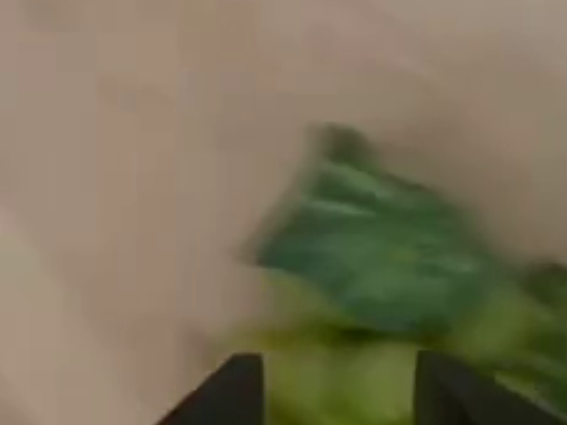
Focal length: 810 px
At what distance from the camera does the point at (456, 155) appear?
About 7.8 inches.
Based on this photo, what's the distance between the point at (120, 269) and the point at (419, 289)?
Somewhere around 4.1 inches.
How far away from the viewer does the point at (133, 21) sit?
Roughly 8.7 inches from the viewpoint.
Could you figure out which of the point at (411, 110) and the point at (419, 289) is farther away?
The point at (411, 110) sits farther back.
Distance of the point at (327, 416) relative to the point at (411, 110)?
Just about 3.0 inches.
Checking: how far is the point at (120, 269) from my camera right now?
Depth: 9.4 inches.
